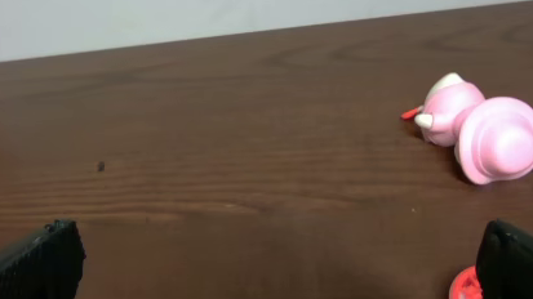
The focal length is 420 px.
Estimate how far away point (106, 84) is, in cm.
54.9
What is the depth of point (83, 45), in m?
0.644
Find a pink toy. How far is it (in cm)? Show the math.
Position in the image: (494, 130)
Edges: (435, 84), (530, 171)
Apparent size = sqrt((530 - 435)**2 + (171 - 84)**2) = 129 px
Physical size ~ 9.6 cm
Distance from the camera = focal length * physical size / apparent size = 420 * 9.6 / 129 = 31.3 cm
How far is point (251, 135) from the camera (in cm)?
41.0
